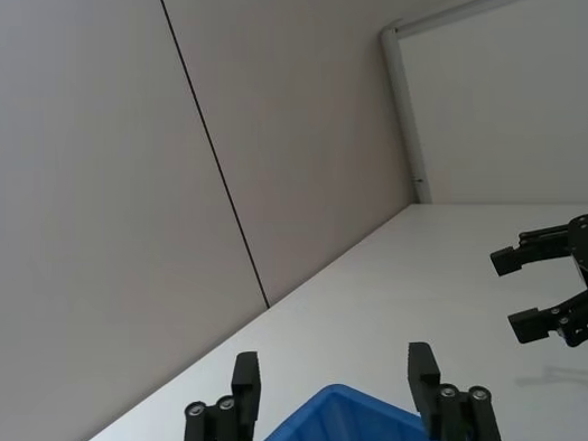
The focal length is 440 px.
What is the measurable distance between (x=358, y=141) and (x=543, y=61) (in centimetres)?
32.1

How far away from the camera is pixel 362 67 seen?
808 mm

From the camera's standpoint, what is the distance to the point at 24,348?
0.454m

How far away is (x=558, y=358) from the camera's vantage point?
0.410 meters

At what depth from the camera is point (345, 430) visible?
357mm

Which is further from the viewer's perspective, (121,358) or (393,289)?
(393,289)

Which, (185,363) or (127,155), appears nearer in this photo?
(127,155)

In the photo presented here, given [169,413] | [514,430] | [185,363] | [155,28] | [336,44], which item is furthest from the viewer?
[336,44]

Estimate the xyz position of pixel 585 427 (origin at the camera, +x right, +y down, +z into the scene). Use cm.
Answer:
(22.8, 16.2, 33.5)

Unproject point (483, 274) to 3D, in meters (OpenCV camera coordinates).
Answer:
(0.256, 0.073, 0.587)

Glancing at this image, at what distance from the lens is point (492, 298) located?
531 mm

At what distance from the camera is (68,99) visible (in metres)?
0.479

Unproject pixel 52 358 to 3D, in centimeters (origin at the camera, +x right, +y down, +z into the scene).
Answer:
(-25.5, 14.6, 47.3)

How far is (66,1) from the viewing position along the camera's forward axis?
1.557 feet

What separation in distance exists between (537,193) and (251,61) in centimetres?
52.6

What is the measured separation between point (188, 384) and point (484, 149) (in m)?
0.616

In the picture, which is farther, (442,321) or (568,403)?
(442,321)

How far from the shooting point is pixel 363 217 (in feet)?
2.731

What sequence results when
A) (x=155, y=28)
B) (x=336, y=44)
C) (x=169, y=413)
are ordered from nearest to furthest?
(x=169, y=413), (x=155, y=28), (x=336, y=44)

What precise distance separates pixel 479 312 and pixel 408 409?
6.65 inches

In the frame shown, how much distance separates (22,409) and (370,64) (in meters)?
0.738

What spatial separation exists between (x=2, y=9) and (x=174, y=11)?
188 mm

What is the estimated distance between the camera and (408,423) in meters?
0.300
